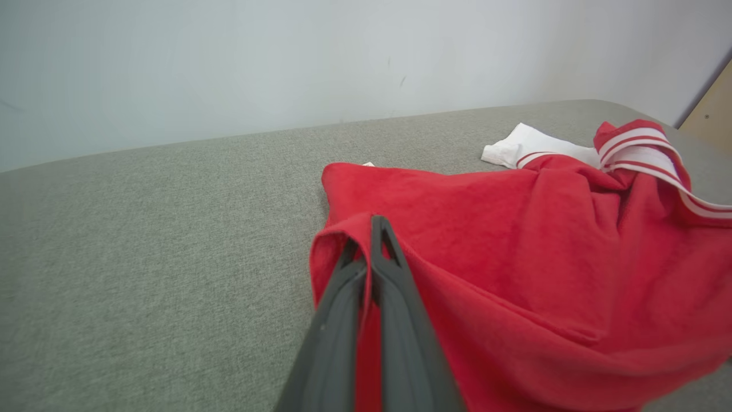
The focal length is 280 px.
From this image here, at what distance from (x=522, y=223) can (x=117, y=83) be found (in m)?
0.485

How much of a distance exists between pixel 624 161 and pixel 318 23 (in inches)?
15.81

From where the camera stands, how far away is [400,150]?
0.307 m

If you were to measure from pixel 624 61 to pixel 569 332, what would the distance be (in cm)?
85.6

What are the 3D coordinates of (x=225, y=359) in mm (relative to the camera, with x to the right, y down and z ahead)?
(-67, 79, 135)

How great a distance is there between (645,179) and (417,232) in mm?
186

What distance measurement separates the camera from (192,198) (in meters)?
0.218

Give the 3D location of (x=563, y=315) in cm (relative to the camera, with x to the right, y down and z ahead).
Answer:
(10.3, 6.1, 14.1)

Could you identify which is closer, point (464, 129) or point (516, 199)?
point (516, 199)

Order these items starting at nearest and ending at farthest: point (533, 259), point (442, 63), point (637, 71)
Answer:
point (533, 259), point (442, 63), point (637, 71)

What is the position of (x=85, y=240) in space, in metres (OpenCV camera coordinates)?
(-0.185, 0.029, 0.181)

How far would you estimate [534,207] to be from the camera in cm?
18.3

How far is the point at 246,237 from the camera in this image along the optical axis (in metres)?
0.191

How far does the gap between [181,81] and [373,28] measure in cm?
29.2

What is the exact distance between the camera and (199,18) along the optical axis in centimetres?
34.7

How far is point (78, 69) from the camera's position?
0.330m

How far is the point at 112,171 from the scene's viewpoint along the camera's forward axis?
9.73 inches

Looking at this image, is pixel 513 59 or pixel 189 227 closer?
pixel 189 227

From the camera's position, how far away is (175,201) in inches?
8.47

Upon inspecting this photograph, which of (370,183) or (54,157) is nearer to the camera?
(370,183)

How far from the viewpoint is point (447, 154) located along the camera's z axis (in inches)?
12.03

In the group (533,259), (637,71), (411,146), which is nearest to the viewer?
(533,259)

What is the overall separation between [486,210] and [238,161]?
0.720ft
